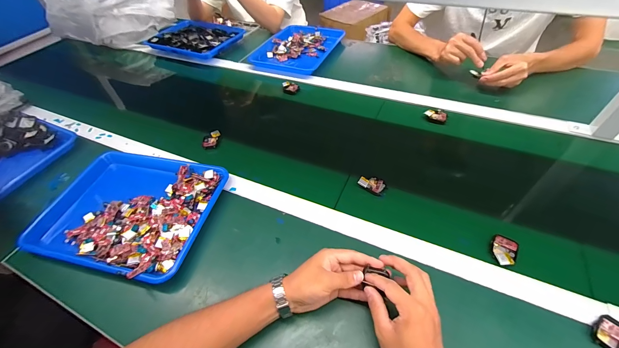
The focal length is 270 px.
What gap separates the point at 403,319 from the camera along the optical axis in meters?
0.31

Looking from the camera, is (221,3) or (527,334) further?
(221,3)

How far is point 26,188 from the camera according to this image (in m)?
0.60

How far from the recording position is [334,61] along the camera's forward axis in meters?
0.89

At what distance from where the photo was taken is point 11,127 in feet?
2.33

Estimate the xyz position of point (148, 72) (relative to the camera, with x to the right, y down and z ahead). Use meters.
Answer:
(-0.704, -0.445, 1.183)

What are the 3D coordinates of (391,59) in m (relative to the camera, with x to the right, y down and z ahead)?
(0.268, -0.376, 0.888)

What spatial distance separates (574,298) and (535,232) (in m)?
0.12

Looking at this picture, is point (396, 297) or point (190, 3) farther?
point (190, 3)

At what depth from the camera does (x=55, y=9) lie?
1003mm

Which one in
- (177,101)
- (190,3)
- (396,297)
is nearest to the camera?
(396,297)

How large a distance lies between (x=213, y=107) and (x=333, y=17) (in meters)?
1.17

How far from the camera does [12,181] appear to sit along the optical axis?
60.1cm

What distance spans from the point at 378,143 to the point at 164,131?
4.661 ft

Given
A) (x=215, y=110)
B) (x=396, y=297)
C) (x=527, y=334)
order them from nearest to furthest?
(x=396, y=297)
(x=527, y=334)
(x=215, y=110)

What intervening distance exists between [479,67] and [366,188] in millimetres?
491

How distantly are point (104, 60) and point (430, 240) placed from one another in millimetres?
1404

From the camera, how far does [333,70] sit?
2.796 feet

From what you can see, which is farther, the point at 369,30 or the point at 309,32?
the point at 369,30

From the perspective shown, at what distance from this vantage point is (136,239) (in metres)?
0.49

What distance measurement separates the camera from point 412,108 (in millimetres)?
701

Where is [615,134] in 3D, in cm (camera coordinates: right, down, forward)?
(63.6, -8.2, 56.4)

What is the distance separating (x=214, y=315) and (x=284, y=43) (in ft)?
2.81
